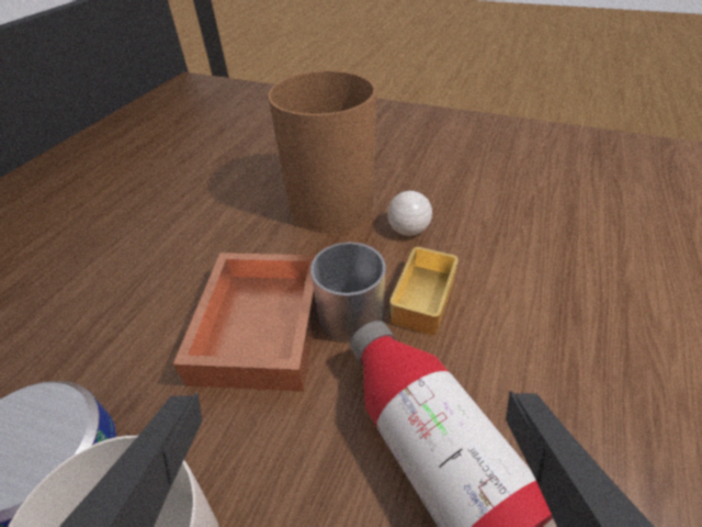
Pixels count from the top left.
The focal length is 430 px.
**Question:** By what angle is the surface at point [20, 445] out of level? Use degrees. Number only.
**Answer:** 0

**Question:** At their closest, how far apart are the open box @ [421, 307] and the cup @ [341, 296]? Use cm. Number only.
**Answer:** 0.5

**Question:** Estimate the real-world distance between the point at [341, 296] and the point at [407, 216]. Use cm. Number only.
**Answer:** 13.3

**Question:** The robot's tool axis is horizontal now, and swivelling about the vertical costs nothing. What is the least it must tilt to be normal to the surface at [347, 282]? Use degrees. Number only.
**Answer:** 2

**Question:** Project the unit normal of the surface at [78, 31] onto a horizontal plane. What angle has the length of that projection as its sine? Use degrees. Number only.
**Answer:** 90

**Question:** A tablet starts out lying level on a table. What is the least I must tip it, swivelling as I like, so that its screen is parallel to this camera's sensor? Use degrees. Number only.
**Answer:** 46

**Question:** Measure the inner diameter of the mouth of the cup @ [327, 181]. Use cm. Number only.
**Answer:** 9.0

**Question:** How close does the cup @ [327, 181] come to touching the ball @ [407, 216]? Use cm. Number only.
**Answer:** 2.3

